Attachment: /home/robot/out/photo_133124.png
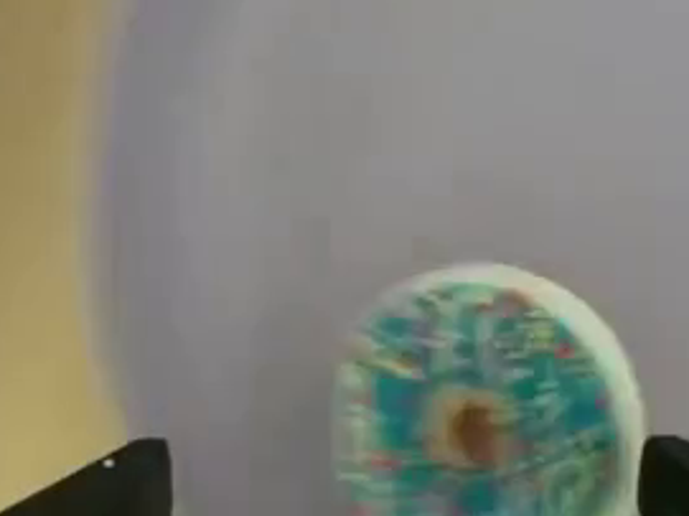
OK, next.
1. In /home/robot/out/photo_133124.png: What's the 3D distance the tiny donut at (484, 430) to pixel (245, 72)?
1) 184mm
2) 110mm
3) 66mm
3
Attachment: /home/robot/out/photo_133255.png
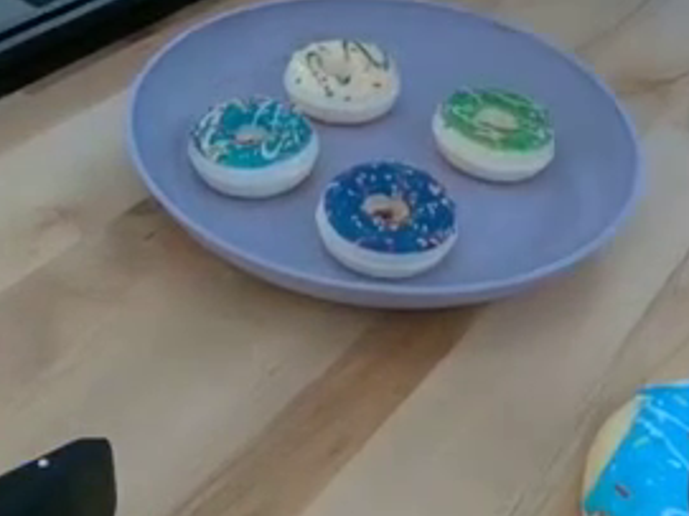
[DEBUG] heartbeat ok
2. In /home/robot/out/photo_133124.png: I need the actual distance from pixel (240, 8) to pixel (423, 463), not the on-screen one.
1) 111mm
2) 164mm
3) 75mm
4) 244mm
3
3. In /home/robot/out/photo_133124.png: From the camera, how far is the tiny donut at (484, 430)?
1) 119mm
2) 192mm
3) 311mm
1
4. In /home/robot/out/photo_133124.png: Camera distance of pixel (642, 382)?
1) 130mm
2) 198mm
1
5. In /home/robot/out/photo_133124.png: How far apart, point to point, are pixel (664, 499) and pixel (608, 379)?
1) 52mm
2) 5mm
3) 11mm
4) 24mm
4
